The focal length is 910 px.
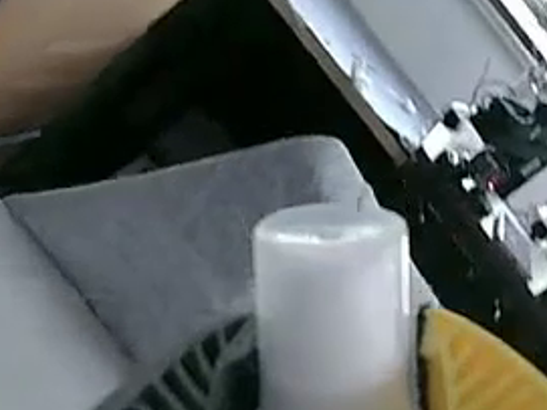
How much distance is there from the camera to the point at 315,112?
1.537 meters

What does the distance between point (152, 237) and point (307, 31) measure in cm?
109.8

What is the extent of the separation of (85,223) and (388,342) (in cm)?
38.8

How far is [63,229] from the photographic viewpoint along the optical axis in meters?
0.499

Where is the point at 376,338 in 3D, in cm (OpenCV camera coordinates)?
(1.3, 1.6, 11.3)

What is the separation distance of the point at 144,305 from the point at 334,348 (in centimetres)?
37.4

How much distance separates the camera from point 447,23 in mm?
1973

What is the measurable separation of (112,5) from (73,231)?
0.755m

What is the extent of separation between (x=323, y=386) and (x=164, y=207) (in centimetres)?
33.3

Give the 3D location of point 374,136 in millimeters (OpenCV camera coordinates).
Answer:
(165, -112, 1480)

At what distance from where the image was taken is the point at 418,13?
198.5cm

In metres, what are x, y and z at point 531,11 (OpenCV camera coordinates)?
(0.574, -0.431, 1.962)

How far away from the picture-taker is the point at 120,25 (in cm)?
126.2

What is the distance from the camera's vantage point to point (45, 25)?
44.87 inches

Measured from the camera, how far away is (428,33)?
198.5 cm

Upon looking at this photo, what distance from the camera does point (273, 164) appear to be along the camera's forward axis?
15.58 inches

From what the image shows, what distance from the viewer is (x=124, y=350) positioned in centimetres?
53.3
